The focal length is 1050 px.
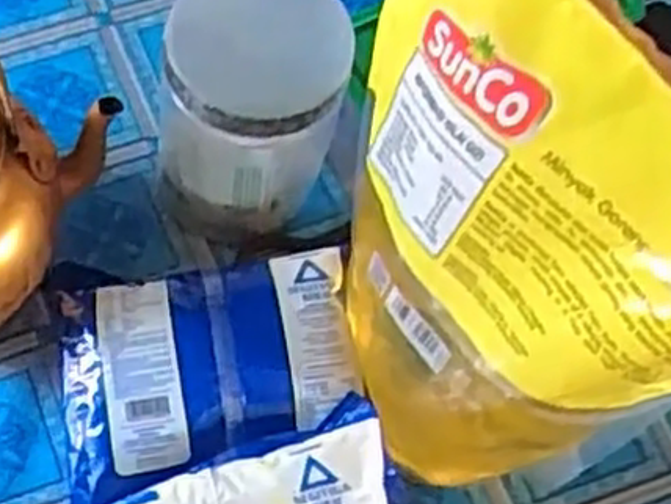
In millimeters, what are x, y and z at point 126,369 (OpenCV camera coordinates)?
(-103, 58, 512)

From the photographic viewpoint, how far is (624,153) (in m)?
0.38

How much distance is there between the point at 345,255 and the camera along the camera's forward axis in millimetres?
558

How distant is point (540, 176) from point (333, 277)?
0.531 ft

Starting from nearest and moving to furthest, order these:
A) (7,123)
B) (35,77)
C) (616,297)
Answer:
(616,297), (7,123), (35,77)

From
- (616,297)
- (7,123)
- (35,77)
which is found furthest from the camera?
(35,77)

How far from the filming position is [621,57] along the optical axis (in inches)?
14.30

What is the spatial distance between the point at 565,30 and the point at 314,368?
211mm

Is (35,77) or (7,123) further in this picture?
(35,77)

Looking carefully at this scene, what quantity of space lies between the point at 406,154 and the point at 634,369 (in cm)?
12.3

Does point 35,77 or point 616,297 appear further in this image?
point 35,77

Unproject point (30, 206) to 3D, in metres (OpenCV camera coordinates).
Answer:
(-0.147, -0.023, 0.498)

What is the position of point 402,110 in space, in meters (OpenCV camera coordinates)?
(0.026, -0.057, 0.448)

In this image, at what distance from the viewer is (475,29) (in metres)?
0.40

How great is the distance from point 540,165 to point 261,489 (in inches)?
7.72

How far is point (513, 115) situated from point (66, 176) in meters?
0.24

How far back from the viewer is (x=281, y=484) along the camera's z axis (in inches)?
19.22

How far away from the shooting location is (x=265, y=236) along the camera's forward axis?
606mm

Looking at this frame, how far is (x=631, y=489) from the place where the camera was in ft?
1.90

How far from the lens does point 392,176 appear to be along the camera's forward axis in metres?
0.47

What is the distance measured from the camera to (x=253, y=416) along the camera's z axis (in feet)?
1.74
